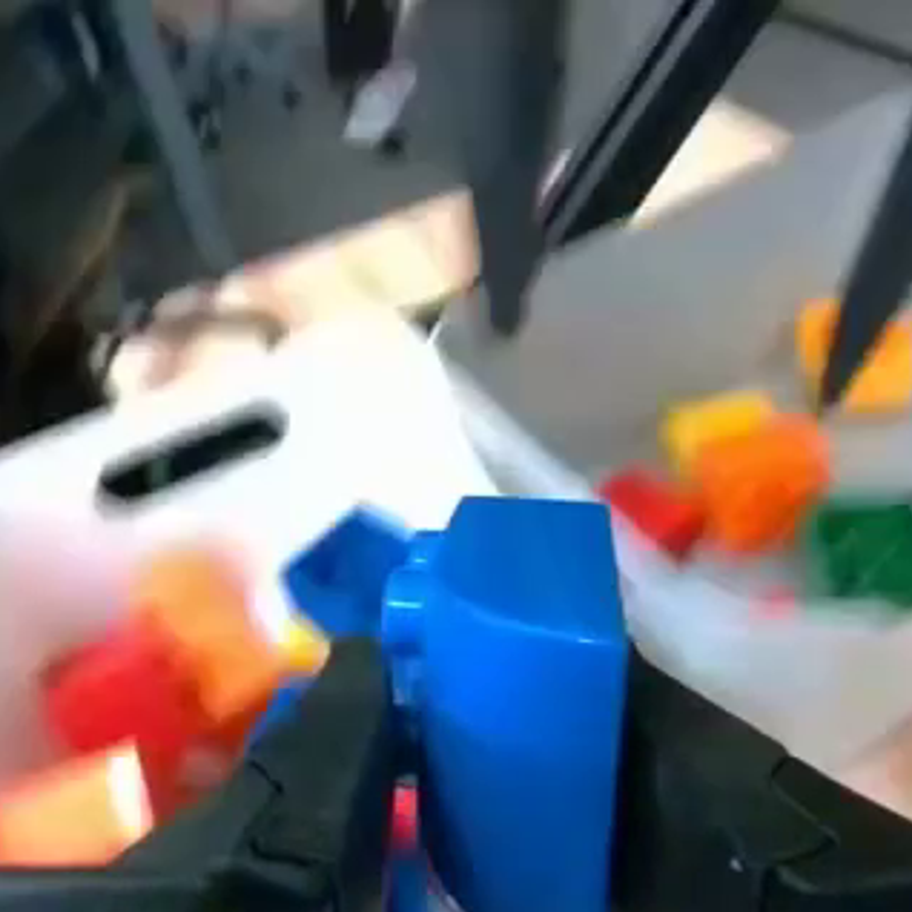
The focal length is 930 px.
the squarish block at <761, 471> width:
3.4 cm.
